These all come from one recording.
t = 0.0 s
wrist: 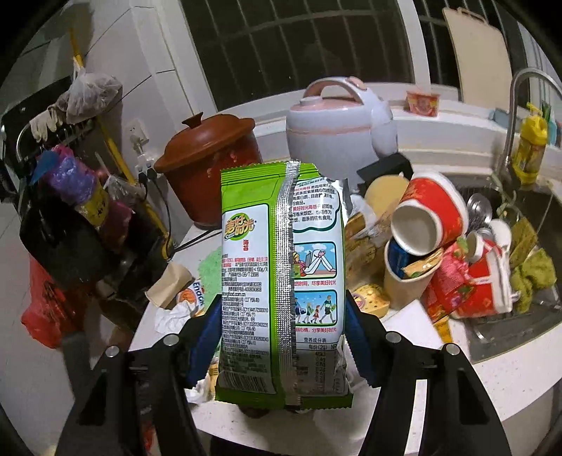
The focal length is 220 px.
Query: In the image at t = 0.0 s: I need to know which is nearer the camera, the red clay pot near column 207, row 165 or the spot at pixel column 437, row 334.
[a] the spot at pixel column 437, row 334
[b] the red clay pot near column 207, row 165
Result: a
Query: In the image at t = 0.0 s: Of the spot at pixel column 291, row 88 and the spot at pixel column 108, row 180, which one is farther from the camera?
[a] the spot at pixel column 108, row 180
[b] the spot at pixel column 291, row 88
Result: b
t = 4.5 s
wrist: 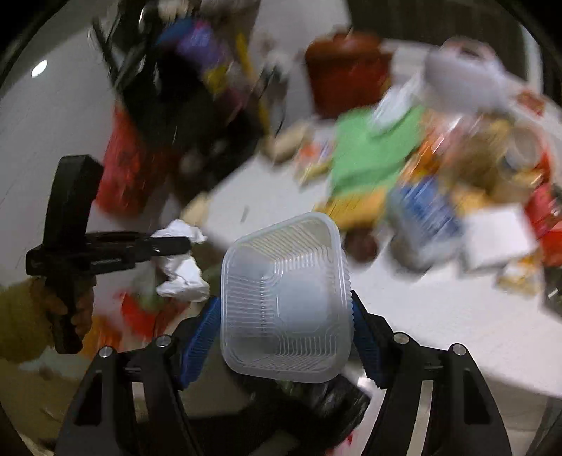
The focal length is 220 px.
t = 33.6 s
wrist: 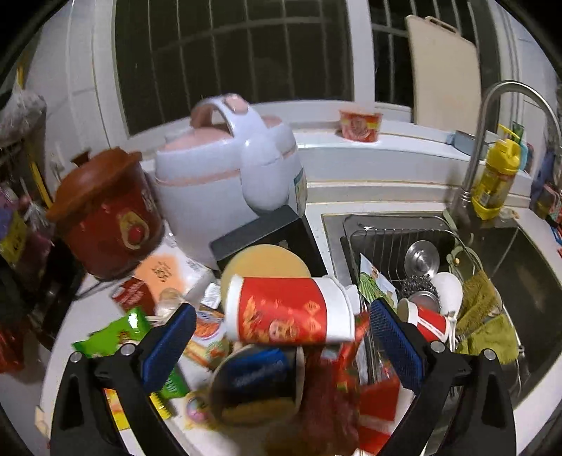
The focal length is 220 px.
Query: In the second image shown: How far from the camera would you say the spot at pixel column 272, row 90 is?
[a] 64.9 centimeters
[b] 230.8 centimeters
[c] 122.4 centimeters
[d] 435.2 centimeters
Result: a
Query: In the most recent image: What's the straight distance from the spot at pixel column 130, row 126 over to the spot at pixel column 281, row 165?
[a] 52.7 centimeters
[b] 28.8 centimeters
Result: a
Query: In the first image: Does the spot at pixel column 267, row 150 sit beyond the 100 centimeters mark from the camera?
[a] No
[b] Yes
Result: a
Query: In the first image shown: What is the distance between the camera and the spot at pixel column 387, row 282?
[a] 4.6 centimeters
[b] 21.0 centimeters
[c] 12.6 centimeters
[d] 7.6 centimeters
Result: b
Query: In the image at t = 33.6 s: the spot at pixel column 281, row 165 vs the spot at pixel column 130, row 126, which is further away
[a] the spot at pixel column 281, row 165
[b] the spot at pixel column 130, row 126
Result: b
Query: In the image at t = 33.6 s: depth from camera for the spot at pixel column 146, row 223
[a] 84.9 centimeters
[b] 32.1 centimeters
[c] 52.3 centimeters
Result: b
